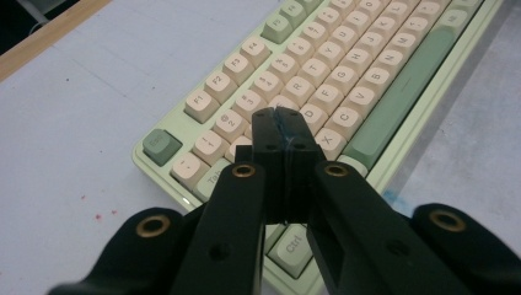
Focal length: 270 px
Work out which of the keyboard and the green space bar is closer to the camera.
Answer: The green space bar
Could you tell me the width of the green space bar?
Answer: About 0.7 in
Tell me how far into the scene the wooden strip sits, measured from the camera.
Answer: About 14.2 in
